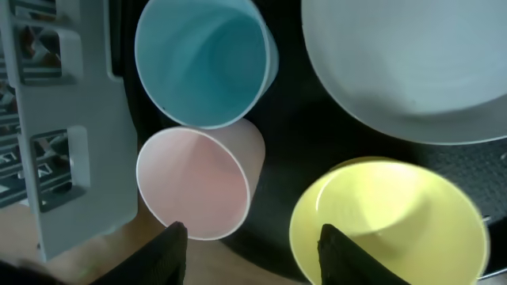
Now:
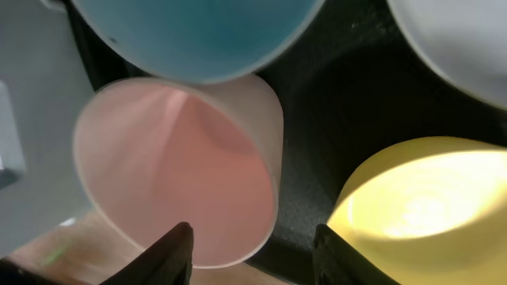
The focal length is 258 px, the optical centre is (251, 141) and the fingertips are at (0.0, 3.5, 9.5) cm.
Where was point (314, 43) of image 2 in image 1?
[281, 99]
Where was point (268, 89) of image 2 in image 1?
[255, 129]
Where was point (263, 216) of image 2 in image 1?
[239, 212]
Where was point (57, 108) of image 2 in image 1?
[113, 145]
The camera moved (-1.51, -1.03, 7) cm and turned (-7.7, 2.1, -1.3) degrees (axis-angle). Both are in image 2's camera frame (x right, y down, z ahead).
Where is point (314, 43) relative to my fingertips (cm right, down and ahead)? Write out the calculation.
In image 1: (281, 99)
Lens distortion: small
Without the rotation = (281, 99) rotated by (7.7, -2.1, 1.3) degrees = (274, 63)
Shift in x = 274 - 314 = -40 px
Pixels from centre = 274 - 251 = 23 px
Depth = (focal length * move right - pixels from centre * move ahead) / shift = (258 * (-1.51) - 23 * 7) / (-40) = (-389.58 - 161) / (-40) = -550.58 / (-40) = 13.8 cm
Right of the camera = (x - centre x) * depth / focal length = (314 - 251) * 13.8 / 258 = 3.4 cm
Down from the camera = (y - centre y) * depth / focal length = (43 - 141) * 13.8 / 258 = -5.2 cm
From the fingertips = (right, down, depth) - fingertips = (3.4, -5.2, 13.8) - (0.0, 3.5, 9.5) = (3.4, -8.7, 4.3) cm
Between the fingers? no
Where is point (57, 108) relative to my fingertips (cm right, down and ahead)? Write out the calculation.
In image 1: (113, 145)
Lens distortion: small
Without the rotation = (113, 145) rotated by (7.7, -2.1, 1.3) degrees = (100, 107)
Shift in x = 100 - 57 = 43 px
Pixels from centre = 100 - 251 = -151 px
Depth = (focal length * move right - pixels from centre * move ahead) / shift = (258 * (-1.51) - (-151) * 7) / 43 = (-389.58 - (-1057)) / 43 = 667.42 / 43 = 15.5 cm
Right of the camera ≈ -11.8 cm
Down from the camera ≈ -2.0 cm
From the fingertips = (right, down, depth) - fingertips = (-11.8, -2.0, 15.5) - (0.0, 3.5, 9.5) = (-11.8, -5.5, 6.0) cm
Between the fingers? no
